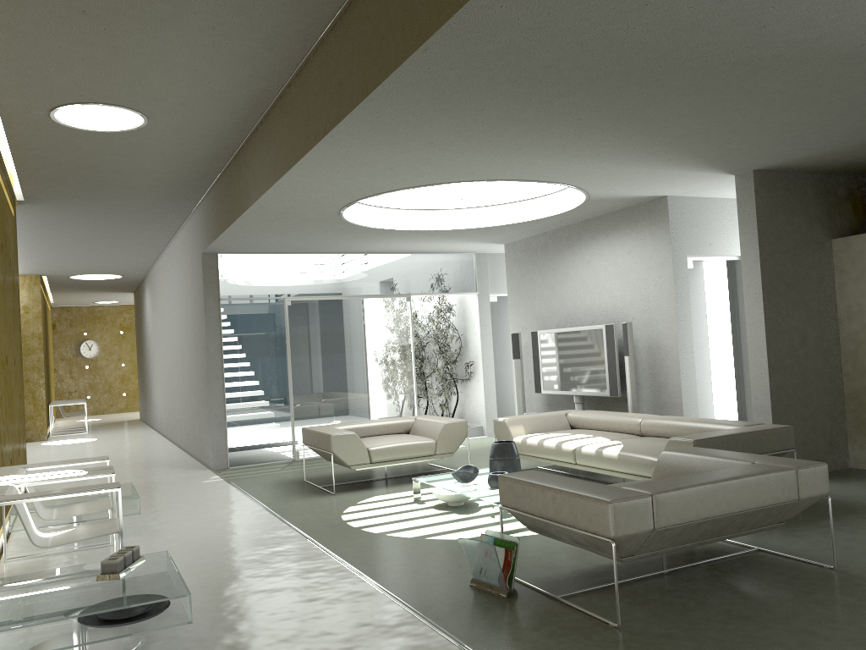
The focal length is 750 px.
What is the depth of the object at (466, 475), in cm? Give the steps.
Opposite edges: (451, 473), (478, 473)
Actual size ≈ 22.2 cm
Size in pixels = 478 - 451 = 27 px
Distance = focal length · actual size / size in pixels = 750 · 22.2 / 27 = 616.7 cm
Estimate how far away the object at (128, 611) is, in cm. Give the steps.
Opposite edges: (98, 617), (151, 607)
Actual size ≈ 25.0 cm
Size in pixels = √((151 - 98)² + (617 - 607)²) = 54 px
Distance = focal length · actual size / size in pixels = 750 · 25.0 / 54 = 347.2 cm
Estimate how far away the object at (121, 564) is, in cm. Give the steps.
Opposite edges: (96, 578), (140, 550)
Actual size ≈ 25.9 cm
Size in pixels = √((140 - 96)² + (578 - 550)²) = 52 px
Distance = focal length · actual size / size in pixels = 750 · 25.9 / 52 = 373.6 cm
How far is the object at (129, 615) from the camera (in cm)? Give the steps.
Opposite edges: (80, 623), (170, 605)
Actual size ≈ 42.0 cm
Size in pixels = √((170 - 80)² + (623 - 605)²) = 92 px
Distance = focal length · actual size / size in pixels = 750 · 42.0 / 92 = 342.4 cm
